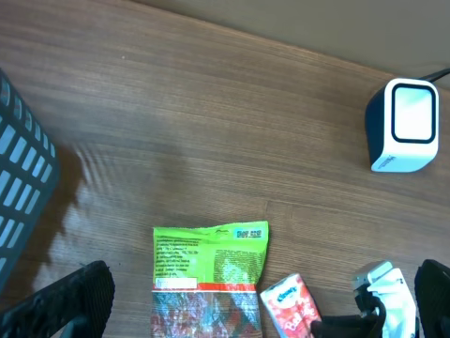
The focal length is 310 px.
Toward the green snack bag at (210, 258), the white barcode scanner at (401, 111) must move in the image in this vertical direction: down.
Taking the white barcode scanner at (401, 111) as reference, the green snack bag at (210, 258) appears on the left side in the photo.
